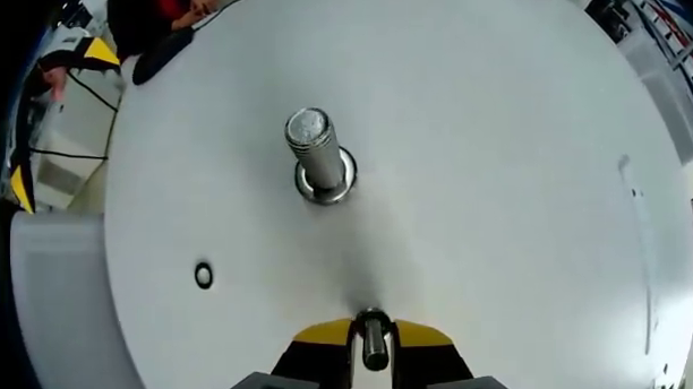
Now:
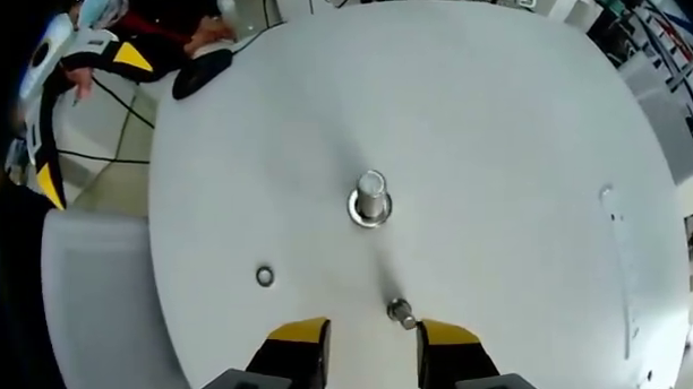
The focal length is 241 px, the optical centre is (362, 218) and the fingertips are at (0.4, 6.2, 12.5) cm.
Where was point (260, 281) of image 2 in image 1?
[199, 282]
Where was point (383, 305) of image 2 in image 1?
[343, 305]
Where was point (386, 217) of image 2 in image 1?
[350, 188]
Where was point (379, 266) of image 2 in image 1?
[342, 253]
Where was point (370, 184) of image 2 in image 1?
[305, 127]
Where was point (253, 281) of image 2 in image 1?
[192, 282]
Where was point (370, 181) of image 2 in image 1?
[304, 122]
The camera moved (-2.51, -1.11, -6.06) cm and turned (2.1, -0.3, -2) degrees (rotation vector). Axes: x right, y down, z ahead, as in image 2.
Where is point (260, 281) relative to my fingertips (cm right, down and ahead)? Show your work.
Match in image 1: (199, 282)
Lens distortion: too large to triangulate
Depth ≈ 20.1 cm
Right of the camera ≈ -9.4 cm
Down from the camera ≈ 5.8 cm
Offset = (right, down, depth) - fingertips = (-9.4, 5.8, 20.1) - (0.4, 6.2, 12.5) = (-9.8, -0.4, 7.6) cm
Between the fingers? no
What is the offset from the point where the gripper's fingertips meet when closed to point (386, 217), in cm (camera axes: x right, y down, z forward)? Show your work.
Match in image 1: (350, 188)
Lens distortion: small
Without the rotation = (350, 188) rotated by (-2.1, 0.3, 2) degrees = (352, 197)
Parallax in x = 352 - 386 = -34 px
Pixels from centre = 352 - 362 = -10 px
Depth = (focal length * move right - pixels from centre * move ahead) / parallax = (241 * (-2.51) - (-10) * (-6.06)) / (-34) = (-604.91 - 60.6) / (-34) = -665.51 / (-34) = 19.6 cm
Right of the camera = (x - centre x) * depth / focal length = (386 - 362) * 19.6 / 241 = 2.0 cm
Down from the camera = (y - centre y) * depth / focal length = (217 - 218) * 19.6 / 241 = -0.1 cm
Offset = (right, down, depth) - fingertips = (2.0, -0.1, 19.6) - (0.4, 6.2, 12.5) = (1.6, -6.3, 7.1) cm
Between the fingers? no
